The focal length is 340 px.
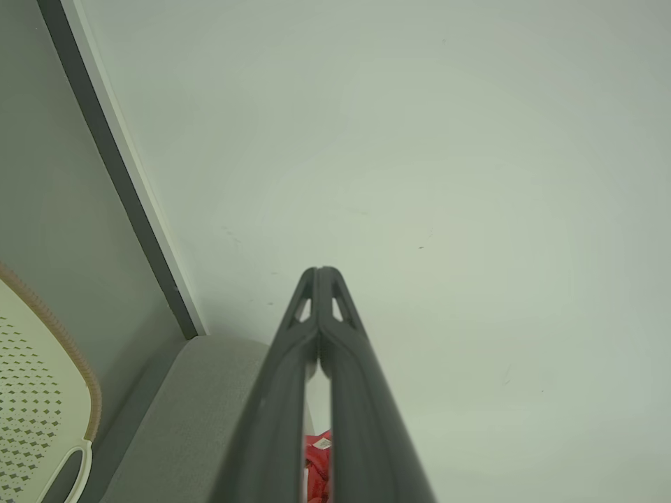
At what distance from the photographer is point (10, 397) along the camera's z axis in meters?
0.350

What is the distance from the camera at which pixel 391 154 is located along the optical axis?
52.0cm

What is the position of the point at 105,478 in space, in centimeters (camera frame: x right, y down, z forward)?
(-36.5, 36.1, 48.8)

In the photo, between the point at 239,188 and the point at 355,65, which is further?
the point at 239,188

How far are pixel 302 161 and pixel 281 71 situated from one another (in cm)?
13.1

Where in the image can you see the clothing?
(319, 453)

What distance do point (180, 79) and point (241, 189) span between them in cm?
18.8

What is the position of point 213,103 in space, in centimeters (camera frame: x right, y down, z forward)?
(-18.8, -23.0, 51.9)

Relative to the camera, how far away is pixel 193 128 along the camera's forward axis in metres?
0.541

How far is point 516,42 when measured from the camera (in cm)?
42.8

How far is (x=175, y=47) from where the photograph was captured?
1.605 ft

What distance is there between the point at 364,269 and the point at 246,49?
15.64 inches

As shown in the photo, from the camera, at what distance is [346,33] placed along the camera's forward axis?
465 millimetres

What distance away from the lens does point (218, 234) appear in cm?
63.5

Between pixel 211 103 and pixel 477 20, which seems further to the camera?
pixel 211 103

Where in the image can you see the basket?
[70, 348]

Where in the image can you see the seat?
(197, 419)

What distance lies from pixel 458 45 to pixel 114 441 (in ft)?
2.597

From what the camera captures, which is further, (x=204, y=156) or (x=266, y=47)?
(x=204, y=156)

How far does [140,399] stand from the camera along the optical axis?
1.887ft
